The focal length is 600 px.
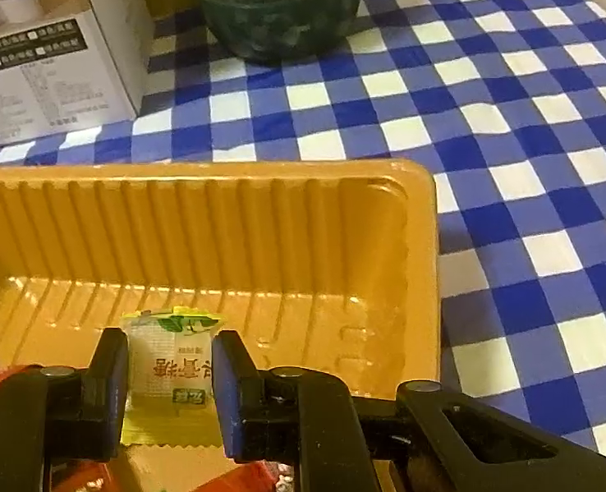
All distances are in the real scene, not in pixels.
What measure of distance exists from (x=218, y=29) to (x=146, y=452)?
0.32 meters

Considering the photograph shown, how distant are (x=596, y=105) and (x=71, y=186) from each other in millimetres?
343

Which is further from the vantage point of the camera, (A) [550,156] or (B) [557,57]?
(B) [557,57]

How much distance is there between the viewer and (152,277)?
0.32 metres

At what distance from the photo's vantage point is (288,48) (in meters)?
0.43

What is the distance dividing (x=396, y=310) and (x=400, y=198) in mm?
49

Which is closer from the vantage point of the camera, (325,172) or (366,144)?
(325,172)

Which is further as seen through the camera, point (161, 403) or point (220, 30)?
point (220, 30)

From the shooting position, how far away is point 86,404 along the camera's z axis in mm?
90

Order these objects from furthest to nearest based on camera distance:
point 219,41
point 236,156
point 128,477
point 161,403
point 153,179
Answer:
point 219,41, point 236,156, point 153,179, point 128,477, point 161,403

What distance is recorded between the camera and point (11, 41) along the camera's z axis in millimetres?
366

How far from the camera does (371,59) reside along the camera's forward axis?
0.45 meters

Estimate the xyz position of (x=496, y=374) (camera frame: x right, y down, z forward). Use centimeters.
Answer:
(9.2, 5.9, 27.4)

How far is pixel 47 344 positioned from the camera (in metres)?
0.31

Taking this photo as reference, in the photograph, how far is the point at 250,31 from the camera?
42.1 centimetres

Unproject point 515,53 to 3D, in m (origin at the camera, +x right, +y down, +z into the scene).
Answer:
(0.166, -0.139, 0.432)

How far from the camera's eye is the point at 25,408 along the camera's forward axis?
76 millimetres

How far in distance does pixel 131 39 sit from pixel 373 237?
0.888 ft

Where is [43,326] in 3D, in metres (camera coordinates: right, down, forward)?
(-0.141, 0.046, 0.315)

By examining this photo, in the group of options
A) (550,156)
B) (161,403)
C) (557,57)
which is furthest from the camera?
(557,57)

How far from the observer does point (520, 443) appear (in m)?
0.08

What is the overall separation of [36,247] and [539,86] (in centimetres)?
34.9

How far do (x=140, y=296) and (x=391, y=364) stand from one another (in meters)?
0.15
